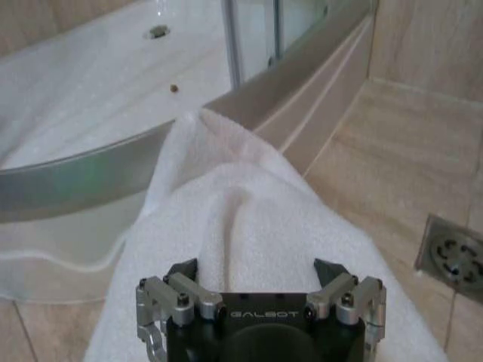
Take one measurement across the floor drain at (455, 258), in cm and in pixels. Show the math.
True size ≈ 10.3 cm
Edge pixels: (445, 284), (467, 228)
Size in the image = √((467 - 445)² + (284 - 228)²) = 60 px
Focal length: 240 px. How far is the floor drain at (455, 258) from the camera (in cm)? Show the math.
Depth = focal length × true size / size in the image = 240 × 10.3 / 60 = 41.2 cm
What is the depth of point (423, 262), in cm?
39.4
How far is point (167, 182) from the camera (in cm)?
30.1
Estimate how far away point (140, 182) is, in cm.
34.2
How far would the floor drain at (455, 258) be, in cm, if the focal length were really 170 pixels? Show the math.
Depth = focal length × true size / size in the image = 170 × 10.3 / 60 = 29.2 cm
